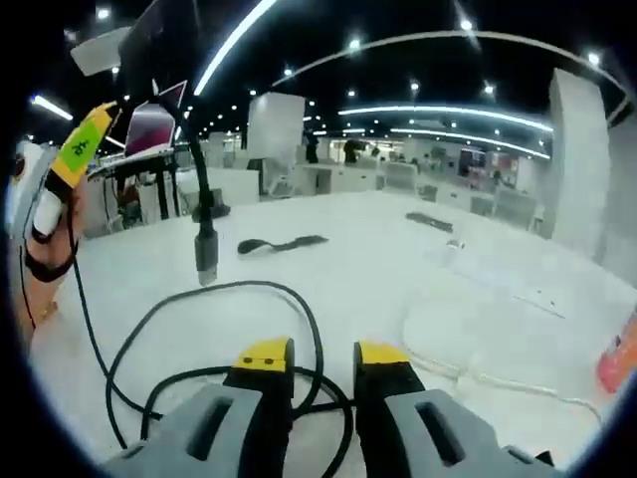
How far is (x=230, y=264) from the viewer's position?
0.804ft

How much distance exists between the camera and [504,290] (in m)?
0.21

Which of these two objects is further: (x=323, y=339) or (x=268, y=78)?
(x=268, y=78)

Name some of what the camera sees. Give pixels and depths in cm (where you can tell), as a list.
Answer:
- black Velcro strap (285, 243): 31.8 cm
- black data cable (140, 325)
- white cable (479, 375)
- laptop (149, 130)
- white desktop (398, 259): 28.7 cm

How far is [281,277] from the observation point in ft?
0.75

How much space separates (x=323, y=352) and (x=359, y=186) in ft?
8.70

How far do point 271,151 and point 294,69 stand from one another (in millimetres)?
1817

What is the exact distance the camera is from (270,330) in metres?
0.15

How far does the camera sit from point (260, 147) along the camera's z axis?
3974mm

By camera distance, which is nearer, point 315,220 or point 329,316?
point 329,316

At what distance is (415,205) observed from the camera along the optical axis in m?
0.69

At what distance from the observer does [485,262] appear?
288mm

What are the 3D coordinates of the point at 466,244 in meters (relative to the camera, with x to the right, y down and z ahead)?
(0.272, 0.010, 0.362)

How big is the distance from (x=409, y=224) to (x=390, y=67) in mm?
3894

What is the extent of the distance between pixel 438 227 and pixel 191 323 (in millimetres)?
495

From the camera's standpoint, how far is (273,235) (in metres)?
0.35

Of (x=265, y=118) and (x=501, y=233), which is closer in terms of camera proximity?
(x=501, y=233)

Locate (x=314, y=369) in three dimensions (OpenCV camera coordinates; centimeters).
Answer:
(-1.2, 8.7, 12.1)
